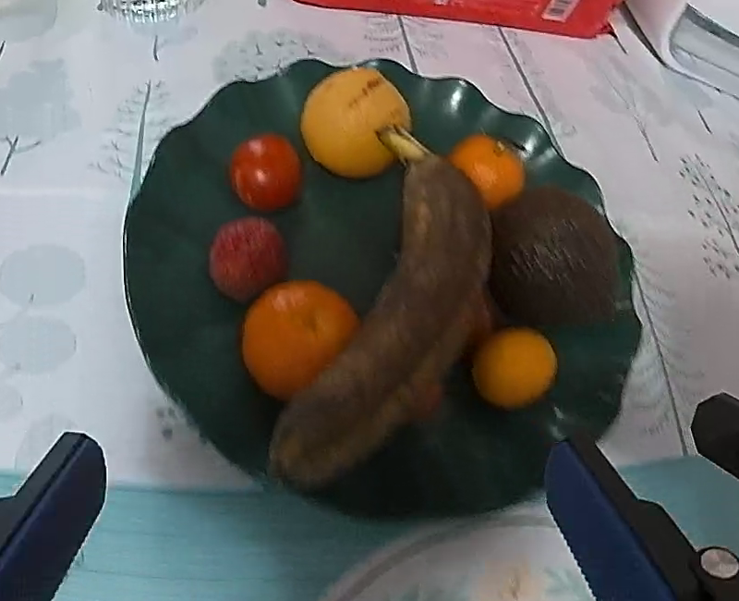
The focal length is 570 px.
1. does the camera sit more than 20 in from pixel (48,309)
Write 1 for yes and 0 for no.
0
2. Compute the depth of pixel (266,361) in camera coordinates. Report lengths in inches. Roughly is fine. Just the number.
8
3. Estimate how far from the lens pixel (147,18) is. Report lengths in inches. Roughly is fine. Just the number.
13
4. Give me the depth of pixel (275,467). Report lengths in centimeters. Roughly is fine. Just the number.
17
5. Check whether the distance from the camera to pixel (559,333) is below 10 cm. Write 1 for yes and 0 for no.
0
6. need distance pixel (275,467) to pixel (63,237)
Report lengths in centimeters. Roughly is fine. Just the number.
16
